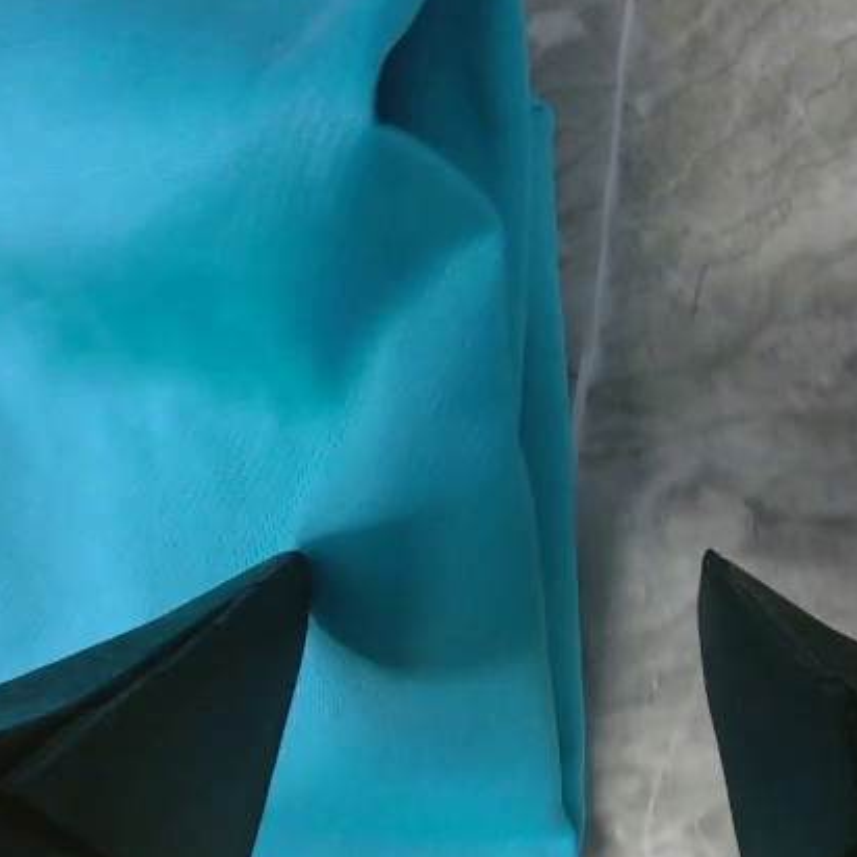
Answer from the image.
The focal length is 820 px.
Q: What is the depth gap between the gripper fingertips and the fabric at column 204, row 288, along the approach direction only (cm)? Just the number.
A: 1.6
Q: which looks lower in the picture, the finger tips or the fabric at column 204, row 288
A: the finger tips
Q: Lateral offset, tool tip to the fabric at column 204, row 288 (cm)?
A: 4.2 left
